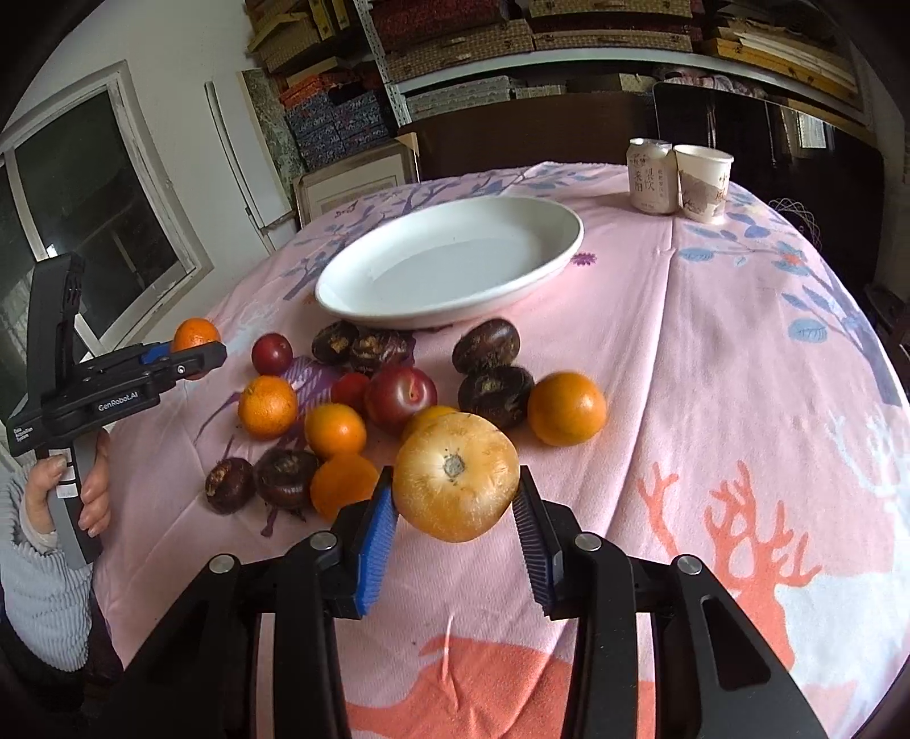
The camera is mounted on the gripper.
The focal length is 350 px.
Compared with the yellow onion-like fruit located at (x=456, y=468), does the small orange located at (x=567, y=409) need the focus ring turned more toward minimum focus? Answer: no
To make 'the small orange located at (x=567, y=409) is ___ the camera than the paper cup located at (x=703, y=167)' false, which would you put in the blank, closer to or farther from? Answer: farther from
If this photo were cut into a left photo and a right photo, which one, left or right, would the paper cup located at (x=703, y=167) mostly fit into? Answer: right
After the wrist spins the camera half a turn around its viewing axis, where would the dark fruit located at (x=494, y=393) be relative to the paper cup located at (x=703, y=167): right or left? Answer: right
